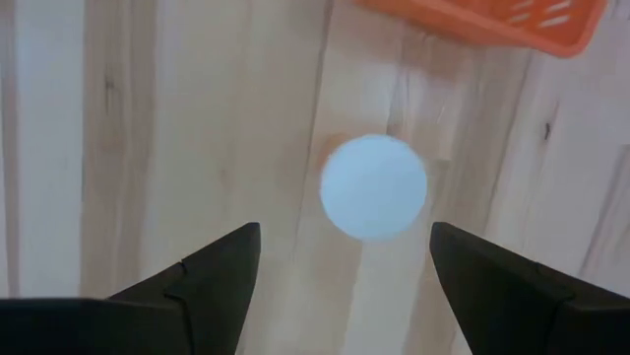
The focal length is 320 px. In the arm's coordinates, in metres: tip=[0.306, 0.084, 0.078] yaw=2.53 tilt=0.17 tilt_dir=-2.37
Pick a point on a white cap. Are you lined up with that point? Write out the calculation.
White cap: at (374, 185)
Spot straight below the gripper: (339, 213)
Error right in the picture: about 0.014 m
Error up in the picture: about 0.011 m
Picture right, in the arm's axes = (cos(yaw), sin(yaw)) = (cos(2.53), sin(2.53)) = (-0.819, 0.574)
Picture up, in the arm's axes = (-sin(yaw), cos(yaw)) = (-0.574, -0.819)
Move = error right * picture right + error up * picture up = 0.014 * (-0.819, 0.574) + 0.011 * (-0.574, -0.819) = (-0.018, -0.001) m
Goal = tip + move = (0.306, 0.084) + (-0.018, -0.001) = (0.288, 0.083) m
Length of the move = sqrt((-0.018)^2 + (-0.001)^2) = 0.018 m
Lined up (within 0.02 m)? 0.018 < 0.02, so yes
